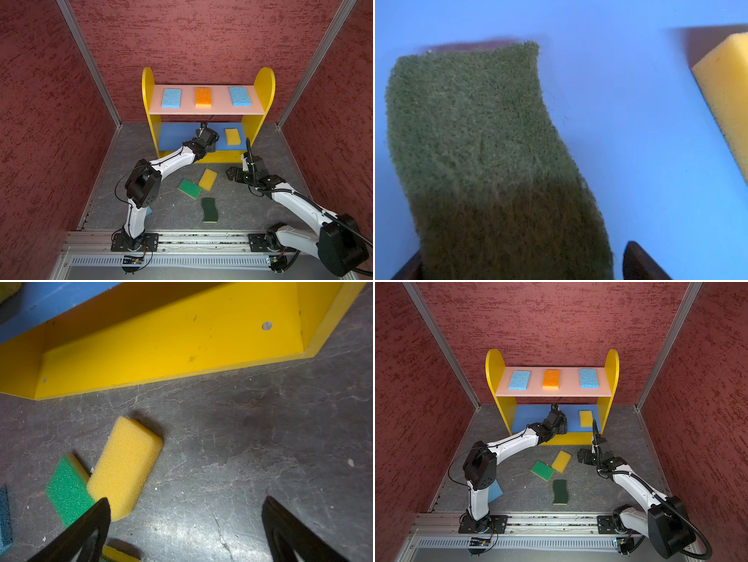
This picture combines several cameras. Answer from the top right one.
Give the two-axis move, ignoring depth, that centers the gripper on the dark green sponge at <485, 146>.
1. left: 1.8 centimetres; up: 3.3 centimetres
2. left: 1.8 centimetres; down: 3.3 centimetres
1.
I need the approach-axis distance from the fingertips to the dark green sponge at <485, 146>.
2.2 centimetres.
